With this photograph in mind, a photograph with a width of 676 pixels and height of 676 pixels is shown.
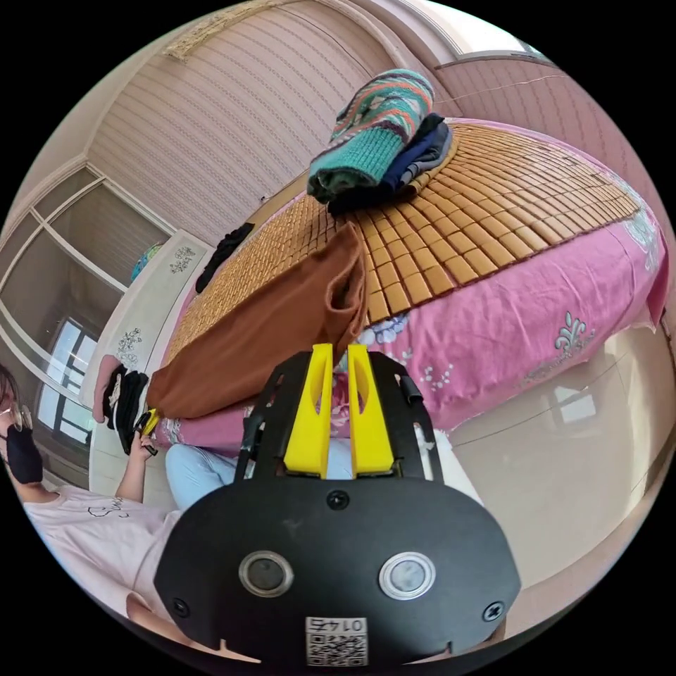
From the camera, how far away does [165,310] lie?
1.398 m

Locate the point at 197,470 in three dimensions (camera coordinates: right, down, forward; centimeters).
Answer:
(-54.3, 47.6, 53.5)

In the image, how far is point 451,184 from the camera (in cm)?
28.8

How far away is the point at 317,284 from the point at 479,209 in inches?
11.98

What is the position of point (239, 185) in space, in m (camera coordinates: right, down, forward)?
(-1.074, -1.675, 1.522)

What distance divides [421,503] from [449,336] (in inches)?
7.67

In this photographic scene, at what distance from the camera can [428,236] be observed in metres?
0.268

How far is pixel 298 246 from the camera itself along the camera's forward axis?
53.6cm

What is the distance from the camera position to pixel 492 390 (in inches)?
7.53

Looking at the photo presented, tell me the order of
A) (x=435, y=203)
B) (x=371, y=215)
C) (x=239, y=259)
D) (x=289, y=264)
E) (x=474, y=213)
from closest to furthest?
(x=474, y=213), (x=435, y=203), (x=371, y=215), (x=289, y=264), (x=239, y=259)

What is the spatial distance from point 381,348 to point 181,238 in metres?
2.682

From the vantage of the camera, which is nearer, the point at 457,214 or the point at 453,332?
the point at 453,332

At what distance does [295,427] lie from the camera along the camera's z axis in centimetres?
6.9

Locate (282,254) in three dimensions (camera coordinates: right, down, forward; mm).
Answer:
(-190, -286, 580)

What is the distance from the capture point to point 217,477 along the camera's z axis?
0.541 meters

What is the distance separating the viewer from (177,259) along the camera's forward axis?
5.211ft

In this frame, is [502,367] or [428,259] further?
[428,259]

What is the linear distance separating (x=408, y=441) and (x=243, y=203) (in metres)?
2.541

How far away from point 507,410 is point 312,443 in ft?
2.925

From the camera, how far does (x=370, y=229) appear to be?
363 mm

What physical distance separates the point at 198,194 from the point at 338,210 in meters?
2.233

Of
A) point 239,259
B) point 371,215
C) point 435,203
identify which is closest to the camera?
point 435,203

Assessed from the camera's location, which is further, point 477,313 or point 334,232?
point 334,232
